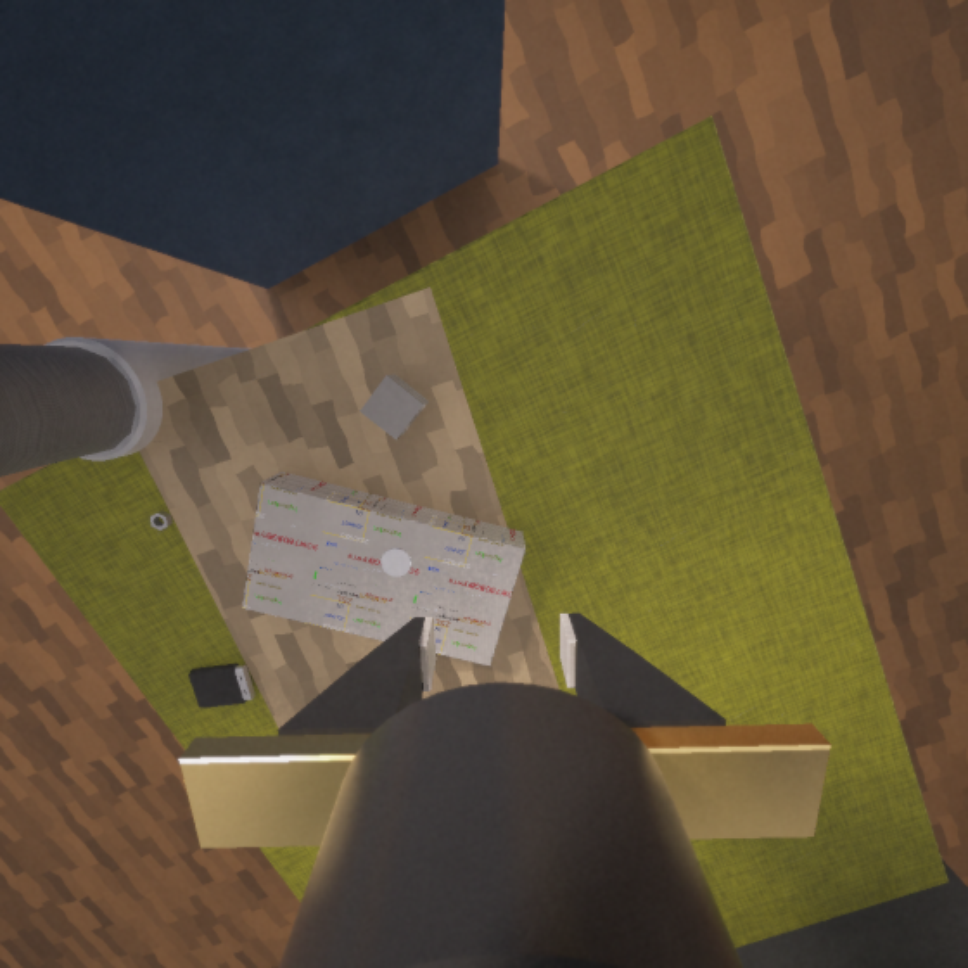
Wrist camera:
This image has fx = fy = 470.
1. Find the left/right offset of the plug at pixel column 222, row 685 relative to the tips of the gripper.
left: 237 millimetres
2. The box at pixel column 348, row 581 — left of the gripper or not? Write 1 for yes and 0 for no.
1
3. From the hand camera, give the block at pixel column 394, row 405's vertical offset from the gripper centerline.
up: 48 millimetres
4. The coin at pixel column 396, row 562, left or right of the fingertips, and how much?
left: 71 millimetres
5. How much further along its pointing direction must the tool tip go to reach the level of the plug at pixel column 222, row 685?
230 millimetres
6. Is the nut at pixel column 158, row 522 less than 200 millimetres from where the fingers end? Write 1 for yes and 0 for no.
0
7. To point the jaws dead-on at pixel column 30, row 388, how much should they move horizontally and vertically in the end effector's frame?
left: 261 millimetres, then up: 64 millimetres
